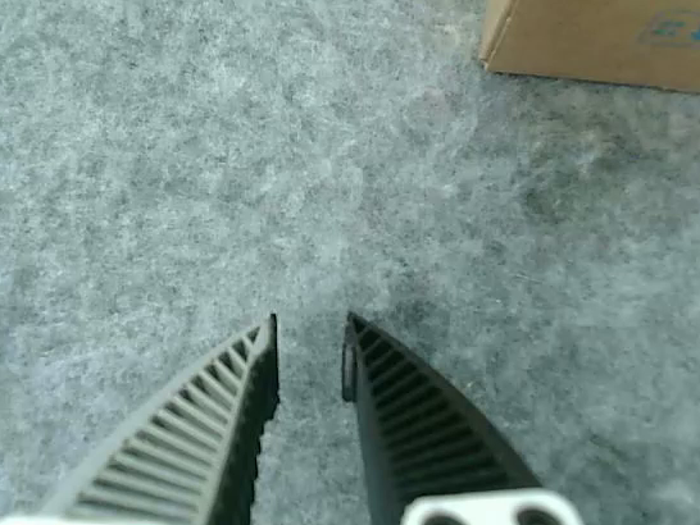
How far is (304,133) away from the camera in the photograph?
175 millimetres

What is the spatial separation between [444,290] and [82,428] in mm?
107

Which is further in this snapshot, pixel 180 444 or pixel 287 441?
pixel 287 441

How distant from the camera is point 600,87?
17.8 cm

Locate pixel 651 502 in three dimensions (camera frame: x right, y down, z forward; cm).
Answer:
(7.9, 6.3, 15.2)

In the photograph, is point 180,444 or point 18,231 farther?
point 18,231

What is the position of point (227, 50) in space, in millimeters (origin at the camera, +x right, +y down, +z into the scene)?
(-38, -66, 181)

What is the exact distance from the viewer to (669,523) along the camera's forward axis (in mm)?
151

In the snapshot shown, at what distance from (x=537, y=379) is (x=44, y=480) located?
0.136m

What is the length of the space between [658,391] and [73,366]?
160 mm

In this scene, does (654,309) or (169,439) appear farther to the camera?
(654,309)

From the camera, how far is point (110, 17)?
7.23 inches

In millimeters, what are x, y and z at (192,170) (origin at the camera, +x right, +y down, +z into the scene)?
(-47, -27, 172)

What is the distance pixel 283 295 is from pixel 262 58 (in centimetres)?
7.4

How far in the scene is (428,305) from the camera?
0.537 feet

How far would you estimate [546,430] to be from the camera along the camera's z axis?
0.512 feet

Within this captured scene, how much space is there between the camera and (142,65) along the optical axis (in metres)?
0.180

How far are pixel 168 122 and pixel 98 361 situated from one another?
0.073 meters

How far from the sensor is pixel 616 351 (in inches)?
6.32

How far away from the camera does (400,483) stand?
0.293ft

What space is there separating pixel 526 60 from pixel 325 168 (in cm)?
6.6
